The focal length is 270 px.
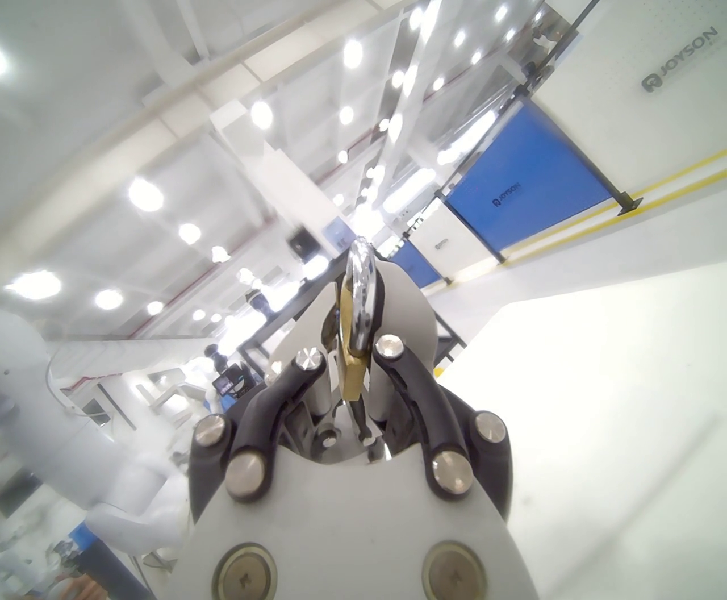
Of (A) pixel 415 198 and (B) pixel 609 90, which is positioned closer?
(B) pixel 609 90

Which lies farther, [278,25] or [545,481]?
[278,25]

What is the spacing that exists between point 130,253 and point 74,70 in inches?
81.78

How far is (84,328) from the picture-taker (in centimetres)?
372.1

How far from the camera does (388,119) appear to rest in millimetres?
4821

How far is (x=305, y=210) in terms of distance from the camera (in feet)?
9.284

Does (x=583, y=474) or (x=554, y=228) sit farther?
(x=554, y=228)

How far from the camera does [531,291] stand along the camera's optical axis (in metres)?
2.093

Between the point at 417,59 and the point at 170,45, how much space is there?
10.497ft

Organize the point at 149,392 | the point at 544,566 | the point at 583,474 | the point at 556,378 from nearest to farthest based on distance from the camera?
the point at 544,566 → the point at 583,474 → the point at 556,378 → the point at 149,392

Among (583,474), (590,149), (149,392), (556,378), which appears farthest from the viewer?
(149,392)

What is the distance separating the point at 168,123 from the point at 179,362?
4685mm

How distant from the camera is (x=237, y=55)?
95.68 inches

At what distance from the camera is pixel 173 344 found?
5.423 meters

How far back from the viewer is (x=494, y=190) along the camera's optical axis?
2639 mm

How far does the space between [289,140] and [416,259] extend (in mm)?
2351

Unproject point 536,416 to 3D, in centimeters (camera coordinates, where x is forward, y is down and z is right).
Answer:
(32.4, 15.8, 22.4)

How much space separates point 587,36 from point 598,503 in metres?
2.259

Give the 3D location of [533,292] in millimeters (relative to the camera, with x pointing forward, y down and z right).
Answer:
(2052, 30, 1373)

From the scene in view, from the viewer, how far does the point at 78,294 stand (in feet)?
10.550

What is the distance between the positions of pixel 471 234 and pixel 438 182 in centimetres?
269.8

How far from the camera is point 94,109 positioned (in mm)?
2091

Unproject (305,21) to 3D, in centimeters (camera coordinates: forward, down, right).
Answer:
(260.2, -268.1, -50.0)
